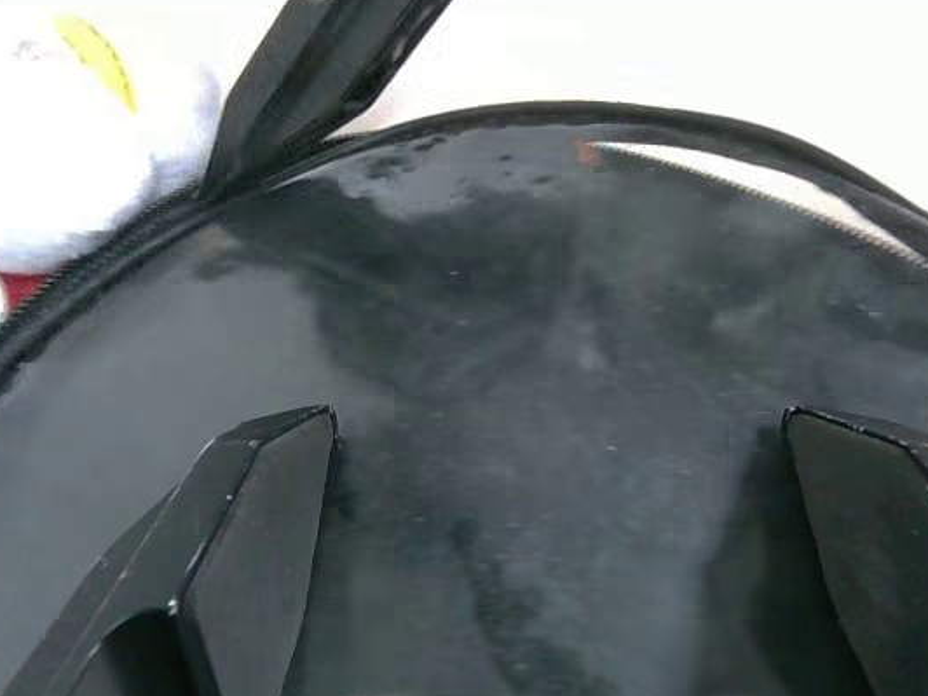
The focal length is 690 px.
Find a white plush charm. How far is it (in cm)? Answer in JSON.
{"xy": [74, 131], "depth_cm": 13.3}
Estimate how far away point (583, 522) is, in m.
0.098
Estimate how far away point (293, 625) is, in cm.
8.0
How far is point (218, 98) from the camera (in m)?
0.156
